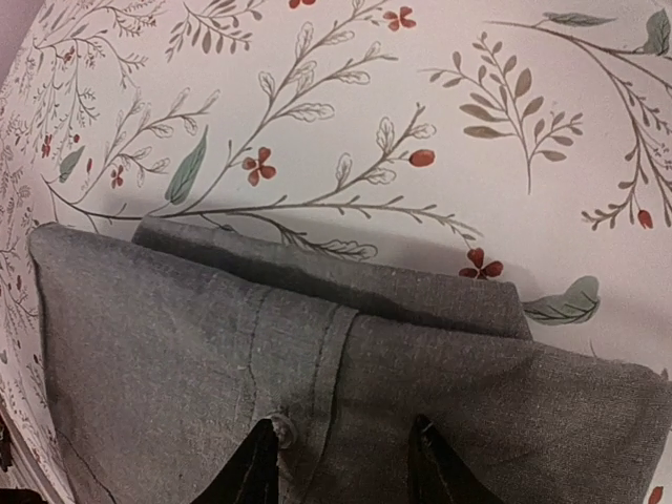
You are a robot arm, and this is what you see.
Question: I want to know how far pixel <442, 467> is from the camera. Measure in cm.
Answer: 6.5 cm.

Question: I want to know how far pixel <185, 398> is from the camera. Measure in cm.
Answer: 12.0 cm.

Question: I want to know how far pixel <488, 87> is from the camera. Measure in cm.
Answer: 10.0 cm.

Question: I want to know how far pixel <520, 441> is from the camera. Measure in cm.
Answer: 8.6 cm.

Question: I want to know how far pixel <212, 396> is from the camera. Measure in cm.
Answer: 11.6 cm.

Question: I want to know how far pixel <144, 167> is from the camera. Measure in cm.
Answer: 14.7 cm.

